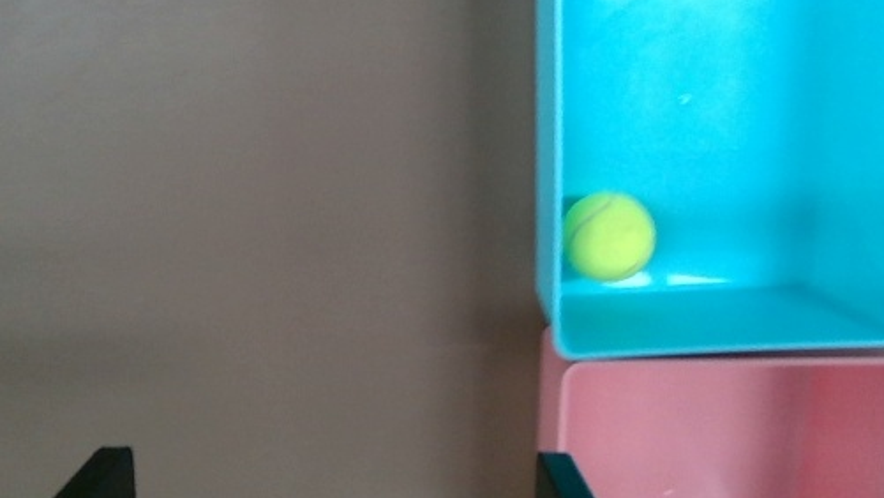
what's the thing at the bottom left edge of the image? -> a dark gripper finger
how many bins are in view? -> There are two bins in view.
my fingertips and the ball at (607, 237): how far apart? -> Looks like 35.6 centimetres.
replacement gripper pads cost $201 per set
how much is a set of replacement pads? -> $201
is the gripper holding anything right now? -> No, nothing between the fingers.
